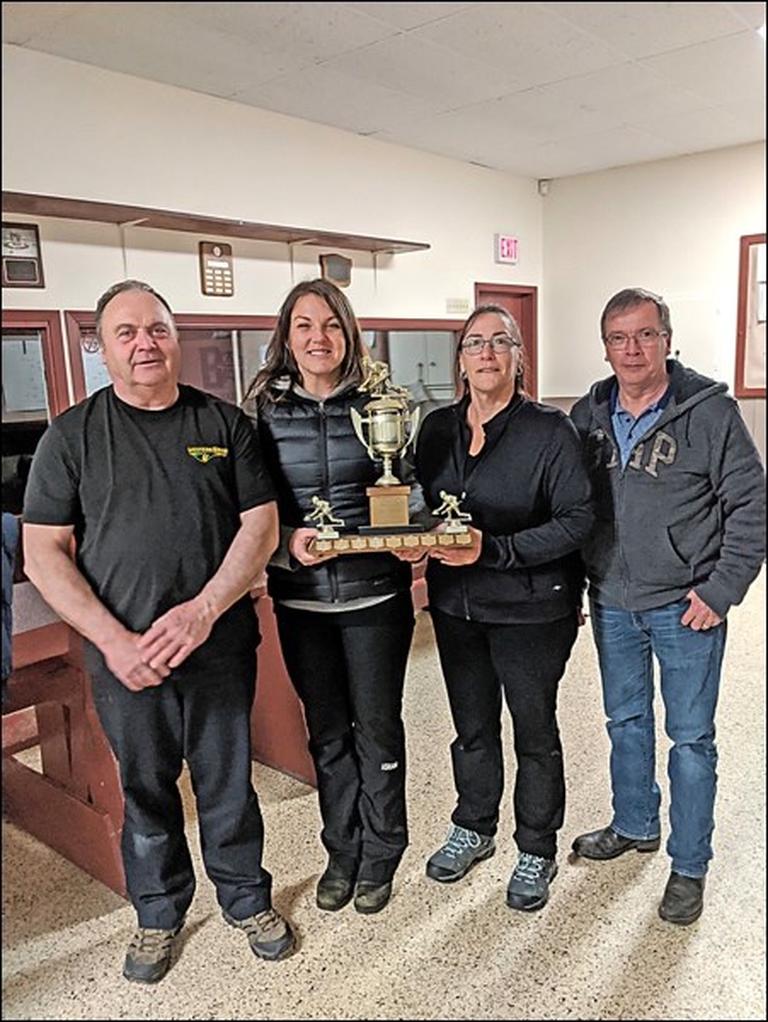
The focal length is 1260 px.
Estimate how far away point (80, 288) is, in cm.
283.3
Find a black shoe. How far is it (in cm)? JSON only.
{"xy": [610, 844], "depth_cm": 366.4}
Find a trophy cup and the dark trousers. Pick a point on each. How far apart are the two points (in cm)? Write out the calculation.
Trophy cup: pixel (389, 489), depth ≈ 311.5 cm
Dark trousers: pixel (355, 726), depth ≈ 341.4 cm
Gap in the image plane ≈ 64.2 cm
Depth gap = 341.4 - 311.5 = 29.9 cm
Distance = √(gap in the image plane² + depth gap²) = √(64.2² + 29.9²) = 70.8 cm
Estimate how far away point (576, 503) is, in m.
3.238
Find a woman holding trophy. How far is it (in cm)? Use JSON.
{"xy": [338, 591], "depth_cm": 324.9}
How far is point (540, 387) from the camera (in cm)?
332.6
